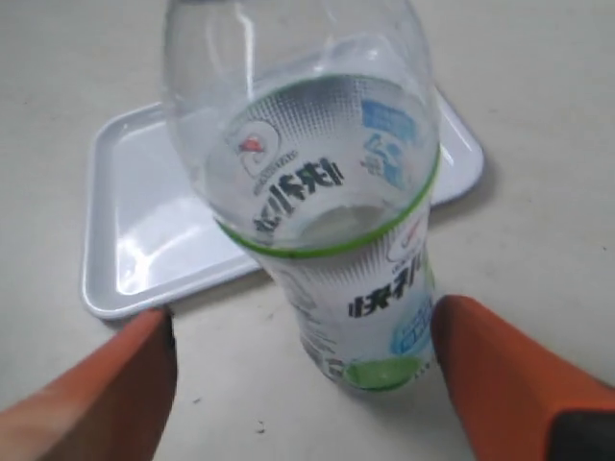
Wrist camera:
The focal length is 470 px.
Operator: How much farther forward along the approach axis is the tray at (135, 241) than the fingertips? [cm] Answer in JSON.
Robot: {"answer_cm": 20.8}
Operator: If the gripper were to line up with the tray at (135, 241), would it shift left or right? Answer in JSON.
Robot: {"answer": "left"}
